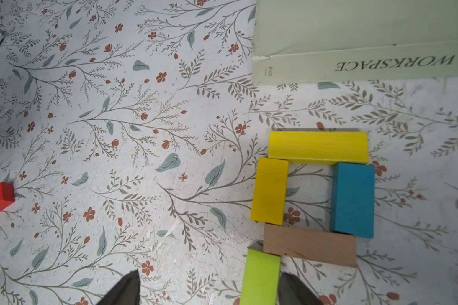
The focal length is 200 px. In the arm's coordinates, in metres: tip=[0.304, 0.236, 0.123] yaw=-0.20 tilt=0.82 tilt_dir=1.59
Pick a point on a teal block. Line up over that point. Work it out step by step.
Teal block: at (352, 199)
Going straight down, the gripper lands at: (238, 264)
Gap right in the picture ≈ 0.105 m
Gap up in the picture ≈ 0.054 m
Picture right, in the arm's axes = (cos(yaw), sin(yaw)) = (cos(-0.20), sin(-0.20)) = (0.980, -0.199)
Picture up, in the arm's axes = (-sin(yaw), cos(yaw)) = (0.199, 0.980)
Move = gap right * picture right + gap up * picture up = 0.105 * (0.980, -0.199) + 0.054 * (0.199, 0.980) = (0.114, 0.032) m
New position = tip + move = (0.304, 0.236) + (0.114, 0.032) = (0.418, 0.268) m
Distance to move = sqrt(0.114^2 + 0.032^2) = 0.118 m
Lined up already (within 0.02 m)? 0.118 >= 0.02, so no
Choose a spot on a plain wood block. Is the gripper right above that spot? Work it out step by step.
Plain wood block: at (309, 248)
Going straight down, the gripper lands at: (238, 264)
Gap right in the picture ≈ 0.064 m
Gap up in the picture ≈ 0.015 m
Picture right, in the arm's axes = (cos(yaw), sin(yaw)) = (cos(-0.20), sin(-0.20)) = (0.980, -0.199)
Picture up, in the arm's axes = (-sin(yaw), cos(yaw)) = (0.199, 0.980)
Move = gap right * picture right + gap up * picture up = 0.064 * (0.980, -0.199) + 0.015 * (0.199, 0.980) = (0.066, 0.002) m
New position = tip + move = (0.304, 0.236) + (0.066, 0.002) = (0.370, 0.238) m
Distance to move = sqrt(0.066^2 + 0.002^2) = 0.066 m
Lined up (within 0.02 m)? 0.066 >= 0.02, so no
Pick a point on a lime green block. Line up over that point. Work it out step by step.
Lime green block: at (259, 292)
Going straight down, the gripper lands at: (238, 264)
Gap right in the picture ≈ 0.018 m
Gap up in the picture ≈ -0.020 m
Picture right, in the arm's axes = (cos(yaw), sin(yaw)) = (cos(-0.20), sin(-0.20)) = (0.980, -0.199)
Picture up, in the arm's axes = (-sin(yaw), cos(yaw)) = (0.199, 0.980)
Move = gap right * picture right + gap up * picture up = 0.018 * (0.980, -0.199) + (-0.020) * (0.199, 0.980) = (0.014, -0.023) m
New position = tip + move = (0.304, 0.236) + (0.014, -0.023) = (0.318, 0.213) m
Distance to move = sqrt(0.014^2 + (-0.023)^2) = 0.027 m
Lined up already (within 0.02 m)? 0.027 >= 0.02, so no
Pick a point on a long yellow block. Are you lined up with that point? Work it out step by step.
Long yellow block: at (317, 147)
Going straight down, the gripper lands at: (238, 264)
Gap right in the picture ≈ 0.084 m
Gap up in the picture ≈ 0.103 m
Picture right, in the arm's axes = (cos(yaw), sin(yaw)) = (cos(-0.20), sin(-0.20)) = (0.980, -0.199)
Picture up, in the arm's axes = (-sin(yaw), cos(yaw)) = (0.199, 0.980)
Move = gap right * picture right + gap up * picture up = 0.084 * (0.980, -0.199) + 0.103 * (0.199, 0.980) = (0.103, 0.084) m
New position = tip + move = (0.304, 0.236) + (0.103, 0.084) = (0.407, 0.320) m
Distance to move = sqrt(0.103^2 + 0.084^2) = 0.133 m
Lined up (within 0.02 m)? 0.133 >= 0.02, so no
